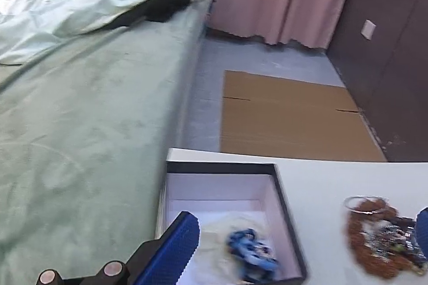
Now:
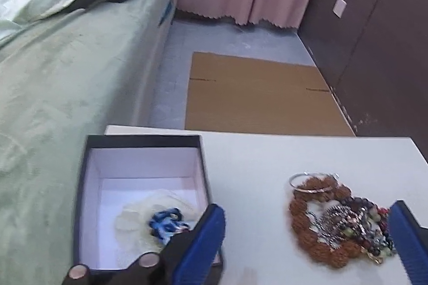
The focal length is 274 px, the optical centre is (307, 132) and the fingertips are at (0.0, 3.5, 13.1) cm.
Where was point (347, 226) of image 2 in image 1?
[397, 243]
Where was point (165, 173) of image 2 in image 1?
[235, 196]
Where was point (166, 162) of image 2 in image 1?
[238, 186]
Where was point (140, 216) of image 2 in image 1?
[219, 237]
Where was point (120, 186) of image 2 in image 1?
[191, 208]
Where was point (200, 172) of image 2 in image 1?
[275, 196]
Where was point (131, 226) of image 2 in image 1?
[208, 246]
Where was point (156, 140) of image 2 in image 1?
[231, 167]
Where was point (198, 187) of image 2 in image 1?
[267, 209]
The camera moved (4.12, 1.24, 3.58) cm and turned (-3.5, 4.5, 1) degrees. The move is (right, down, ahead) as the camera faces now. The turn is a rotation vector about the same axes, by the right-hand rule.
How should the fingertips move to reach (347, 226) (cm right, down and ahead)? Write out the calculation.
Match in image 1: (397, 243)
Lens distortion: too large to triangulate
Depth by eye ≈ 25.5 cm
Right of the camera ≈ 3.9 cm
Down from the camera ≈ 9.2 cm
Offset = (right, down, depth) - fingertips = (3.9, 9.2, 25.5) - (0.0, 3.5, 13.1) = (3.9, 5.7, 12.4) cm
Between the fingers? no
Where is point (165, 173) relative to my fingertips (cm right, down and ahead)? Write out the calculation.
Match in image 1: (235, 196)
Lens distortion: too large to triangulate
Depth by eye ≈ 23.5 cm
Right of the camera ≈ -13.7 cm
Down from the camera ≈ 3.9 cm
Offset = (right, down, depth) - fingertips = (-13.7, 3.9, 23.5) - (0.0, 3.5, 13.1) = (-13.7, 0.4, 10.4) cm
Between the fingers? no
